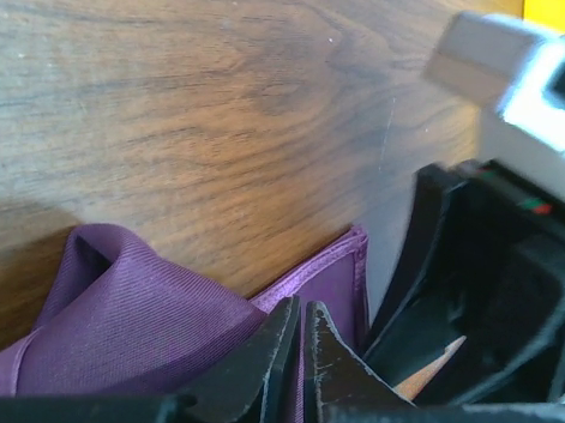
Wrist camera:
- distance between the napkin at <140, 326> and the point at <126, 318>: 0.3 centimetres
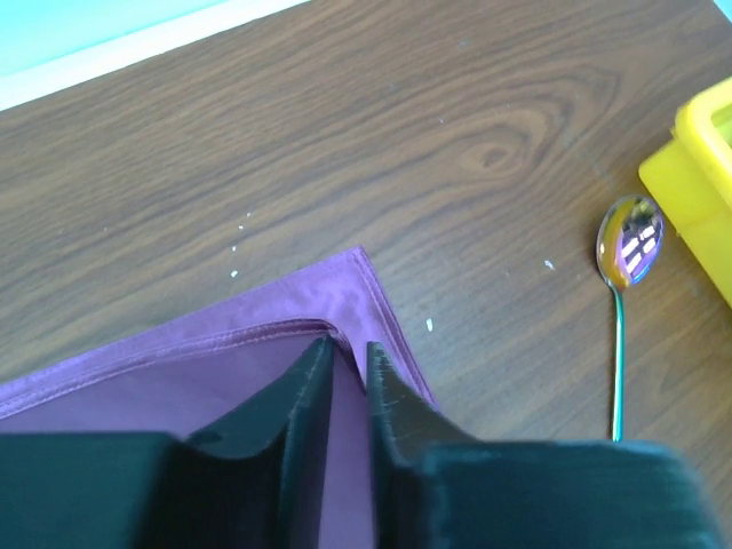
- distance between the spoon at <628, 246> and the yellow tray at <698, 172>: 5.8 centimetres
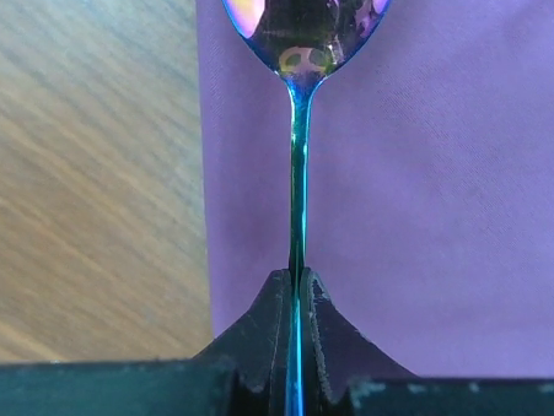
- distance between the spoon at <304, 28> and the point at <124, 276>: 12.2 centimetres
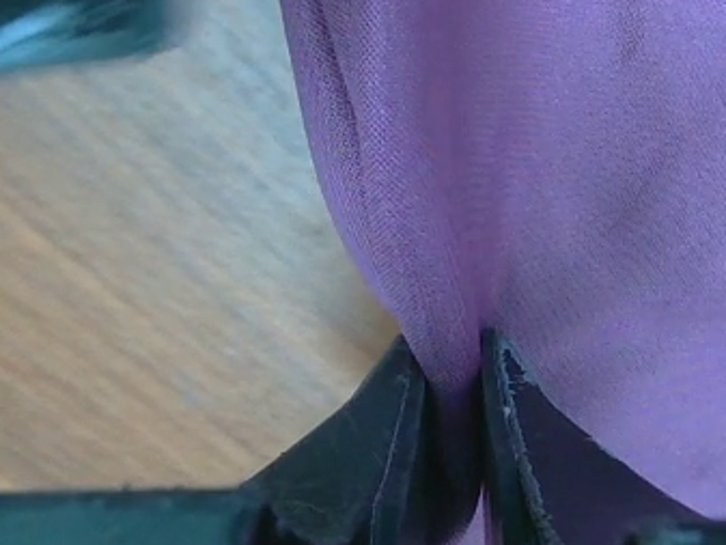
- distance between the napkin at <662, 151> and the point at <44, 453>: 13.3 centimetres
